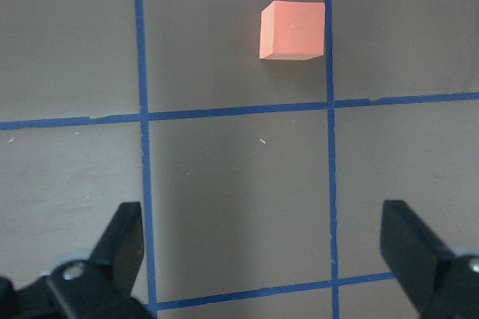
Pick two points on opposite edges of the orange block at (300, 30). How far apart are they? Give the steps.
Actual size ≈ 7.5 cm
Opposite edges: (261, 29), (323, 31)
Size in the image = √((323 − 261)² + (31 − 29)²) = 62 px
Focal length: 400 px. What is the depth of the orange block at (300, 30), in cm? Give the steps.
Depth = focal length × actual size / size in the image = 400 × 7.5 / 62 = 48.4 cm
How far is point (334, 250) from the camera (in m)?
0.533
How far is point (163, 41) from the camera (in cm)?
48.6
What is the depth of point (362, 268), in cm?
54.1
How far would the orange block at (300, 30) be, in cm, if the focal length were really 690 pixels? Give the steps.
Depth = focal length × actual size / size in the image = 690 × 7.5 / 62 = 83.5 cm
